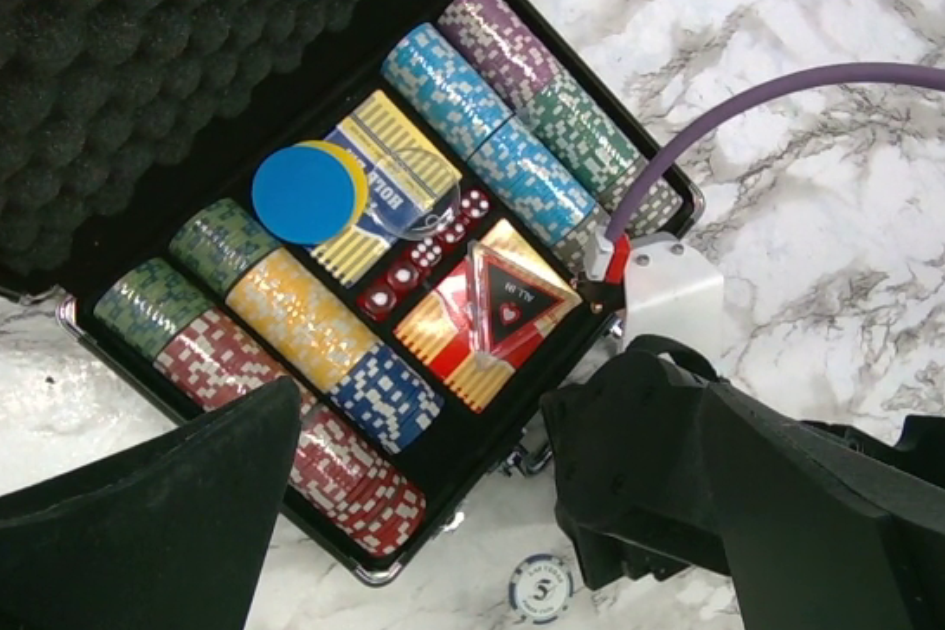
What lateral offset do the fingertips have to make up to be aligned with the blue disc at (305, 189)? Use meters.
0.106 to the left
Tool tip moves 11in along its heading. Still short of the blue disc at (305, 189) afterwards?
no
